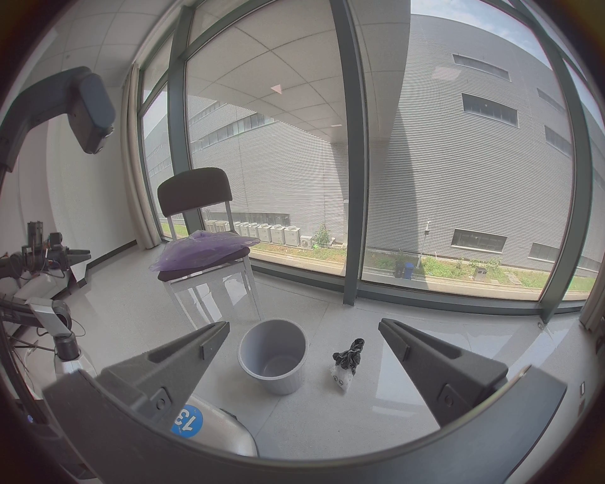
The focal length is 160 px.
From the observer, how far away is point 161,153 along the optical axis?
55.54 inches

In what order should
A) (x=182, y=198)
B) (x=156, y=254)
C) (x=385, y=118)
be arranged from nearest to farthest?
(x=385, y=118) → (x=182, y=198) → (x=156, y=254)

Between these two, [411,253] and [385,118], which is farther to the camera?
[411,253]

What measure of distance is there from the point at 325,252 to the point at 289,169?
541 millimetres

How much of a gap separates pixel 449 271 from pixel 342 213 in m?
0.683

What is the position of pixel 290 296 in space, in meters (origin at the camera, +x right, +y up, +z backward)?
(-0.073, -0.332, -0.992)

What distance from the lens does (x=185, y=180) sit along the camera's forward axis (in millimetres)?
700

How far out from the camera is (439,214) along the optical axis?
635 mm

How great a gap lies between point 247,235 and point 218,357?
88.2 cm

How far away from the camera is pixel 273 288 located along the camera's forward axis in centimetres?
106.1

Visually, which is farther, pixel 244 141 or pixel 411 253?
pixel 244 141

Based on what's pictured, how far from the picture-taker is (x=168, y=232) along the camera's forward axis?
6.572ft

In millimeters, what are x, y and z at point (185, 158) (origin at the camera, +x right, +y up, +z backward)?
(-1052, 754, -1182)

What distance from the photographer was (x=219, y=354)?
2.065 feet

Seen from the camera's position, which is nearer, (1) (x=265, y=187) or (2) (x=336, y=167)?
(2) (x=336, y=167)

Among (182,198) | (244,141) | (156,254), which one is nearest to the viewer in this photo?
(182,198)

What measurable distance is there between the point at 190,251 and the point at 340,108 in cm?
91.0

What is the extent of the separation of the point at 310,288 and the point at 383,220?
605 mm

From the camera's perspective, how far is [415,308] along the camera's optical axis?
2.533 feet

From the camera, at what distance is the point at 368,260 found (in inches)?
35.47

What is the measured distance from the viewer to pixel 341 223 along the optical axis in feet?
2.925

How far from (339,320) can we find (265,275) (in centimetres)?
65.7

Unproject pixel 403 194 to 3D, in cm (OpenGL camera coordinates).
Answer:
(48.0, 22.8, -68.4)
